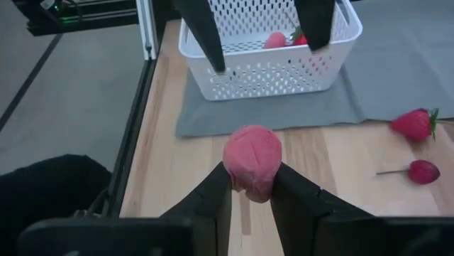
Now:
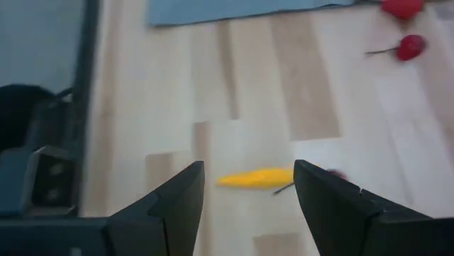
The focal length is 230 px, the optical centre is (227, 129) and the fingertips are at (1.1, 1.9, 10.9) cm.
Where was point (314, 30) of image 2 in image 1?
[324, 145]
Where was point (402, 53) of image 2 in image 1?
[413, 177]
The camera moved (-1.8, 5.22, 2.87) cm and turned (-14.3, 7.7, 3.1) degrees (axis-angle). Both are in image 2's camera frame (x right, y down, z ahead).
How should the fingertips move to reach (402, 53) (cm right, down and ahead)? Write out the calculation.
Match in image 1: (413, 177)
Lens distortion: small
With the camera's turn undone = (413, 177) rotated by (14.3, -7.7, -3.1) degrees = (365, 109)
Disparity in y = 109 − 53 = 56 px
Pixels from centre = 109 − 129 = -20 px
Depth = (focal length × move down − pixels from centre × move ahead) / disparity = (230 × 5.22 − (-20) × 2.87) / 56 = (1200.6 − (-57.4)) / 56 = 1258 / 56 = 22.5 cm
Right of the camera ≈ 17.3 cm
Down from the camera ≈ -7.5 cm
Offset = (right, down, depth) − fingertips = (17.3, -7.5, 22.5) − (1.1, 1.9, 10.9) = (16.2, -9.4, 11.6) cm
Between the fingers? no
